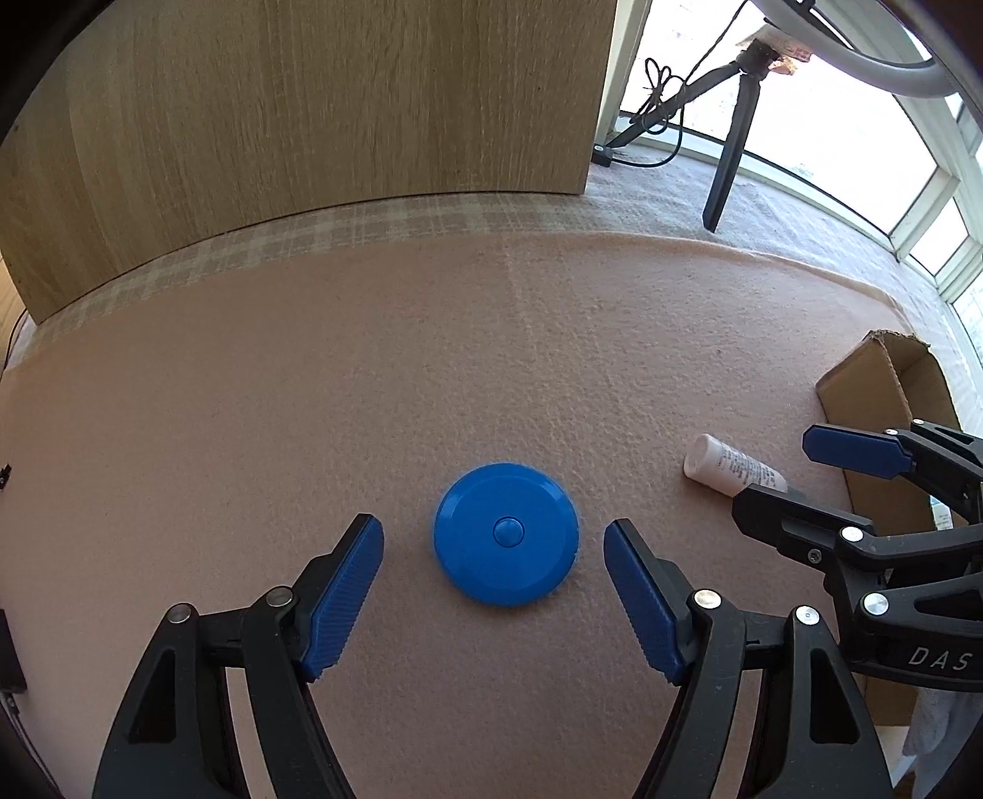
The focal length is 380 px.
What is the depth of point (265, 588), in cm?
11.5
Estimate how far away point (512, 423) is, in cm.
15.4
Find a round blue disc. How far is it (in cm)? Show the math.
Position in the image: (507, 533)
Edges: (434, 534), (578, 534)
Size in the image = 578 - 434 = 144 px
Physical size ≈ 4.9 cm
Depth = focal length * physical size / size in the image = 380 * 4.9 / 144 = 12.9 cm
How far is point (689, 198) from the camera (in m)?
0.268
